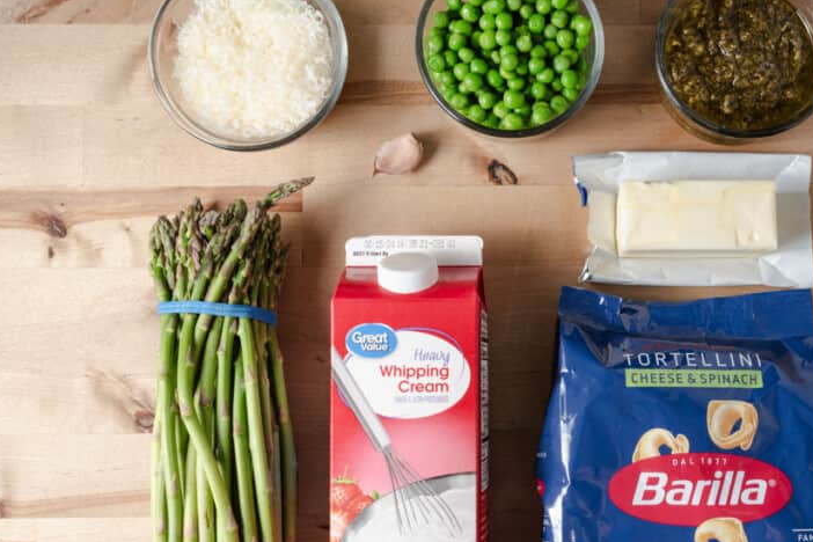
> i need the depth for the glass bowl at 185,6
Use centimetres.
57 cm
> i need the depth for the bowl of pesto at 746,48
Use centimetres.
54 cm
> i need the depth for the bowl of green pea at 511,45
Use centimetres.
54 cm
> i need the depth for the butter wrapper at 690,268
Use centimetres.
56 cm
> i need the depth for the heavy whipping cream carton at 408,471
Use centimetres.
50 cm
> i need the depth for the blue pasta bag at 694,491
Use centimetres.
52 cm
